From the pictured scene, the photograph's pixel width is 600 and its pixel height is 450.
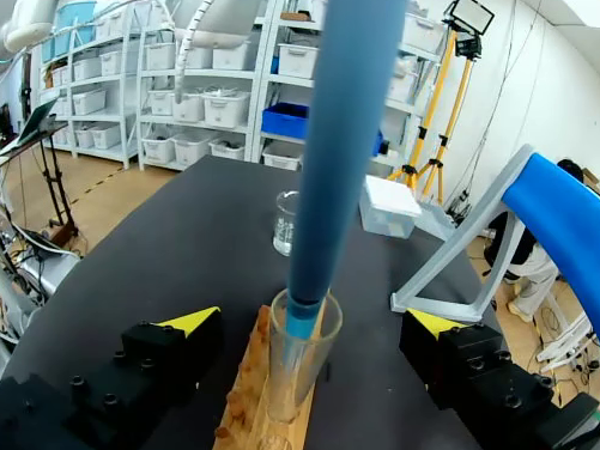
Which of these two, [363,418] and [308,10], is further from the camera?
[308,10]

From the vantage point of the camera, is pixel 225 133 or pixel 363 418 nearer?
pixel 363 418

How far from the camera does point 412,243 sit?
1.541 feet

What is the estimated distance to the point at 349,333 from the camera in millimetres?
289

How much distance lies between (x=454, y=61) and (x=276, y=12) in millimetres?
1517

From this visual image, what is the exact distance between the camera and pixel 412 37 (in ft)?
3.913

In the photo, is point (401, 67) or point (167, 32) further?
point (167, 32)

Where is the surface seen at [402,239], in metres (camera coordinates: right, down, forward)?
(0.205, 0.030, 0.476)

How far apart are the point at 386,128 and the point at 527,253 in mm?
1562

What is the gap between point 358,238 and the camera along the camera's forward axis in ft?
1.495

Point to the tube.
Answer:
(291, 379)

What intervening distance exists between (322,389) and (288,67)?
1.788 metres

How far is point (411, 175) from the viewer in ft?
5.208

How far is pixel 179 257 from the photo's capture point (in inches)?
13.62

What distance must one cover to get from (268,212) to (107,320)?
0.342 m

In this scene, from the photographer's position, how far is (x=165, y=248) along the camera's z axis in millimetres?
355

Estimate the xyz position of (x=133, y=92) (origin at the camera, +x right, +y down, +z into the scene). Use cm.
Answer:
(-186.0, -144.0, 205.5)

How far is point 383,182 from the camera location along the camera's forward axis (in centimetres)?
52.8
